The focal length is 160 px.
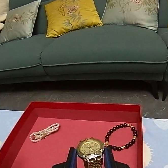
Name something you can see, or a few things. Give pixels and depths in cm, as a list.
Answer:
- gold watch [92,156]: 10.5 cm

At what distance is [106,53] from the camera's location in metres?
0.783

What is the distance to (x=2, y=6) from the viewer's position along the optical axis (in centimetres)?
144.3

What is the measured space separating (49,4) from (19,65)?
2.096 ft

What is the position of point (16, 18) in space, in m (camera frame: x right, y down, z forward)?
(-0.595, -0.606, 1.219)

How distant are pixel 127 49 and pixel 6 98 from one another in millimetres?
1057

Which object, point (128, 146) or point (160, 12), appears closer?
point (128, 146)

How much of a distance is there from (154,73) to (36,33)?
40.49 inches

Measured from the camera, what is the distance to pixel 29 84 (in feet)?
4.478

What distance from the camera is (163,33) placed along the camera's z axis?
2.848ft

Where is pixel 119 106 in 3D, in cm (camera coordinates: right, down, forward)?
(6.8, 4.2, 29.1)

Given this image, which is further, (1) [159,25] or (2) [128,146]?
(1) [159,25]

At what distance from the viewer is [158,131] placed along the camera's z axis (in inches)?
10.70

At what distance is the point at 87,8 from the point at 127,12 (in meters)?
0.303

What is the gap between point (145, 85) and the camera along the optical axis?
1.066 meters

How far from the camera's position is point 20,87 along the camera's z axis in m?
1.345

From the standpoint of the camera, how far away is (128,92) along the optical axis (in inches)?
40.25

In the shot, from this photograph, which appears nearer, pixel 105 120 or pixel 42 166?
pixel 42 166
